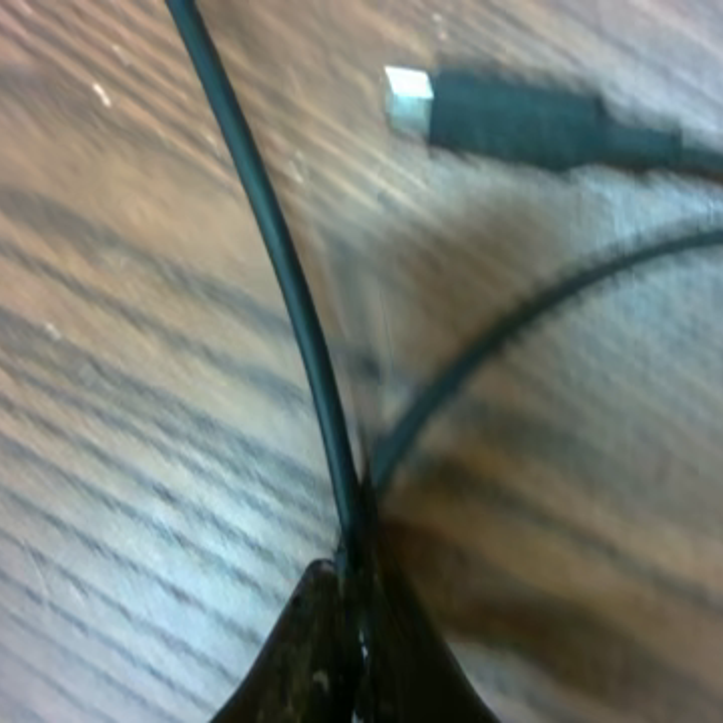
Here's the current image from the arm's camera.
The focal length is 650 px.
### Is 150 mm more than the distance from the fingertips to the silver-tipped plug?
yes

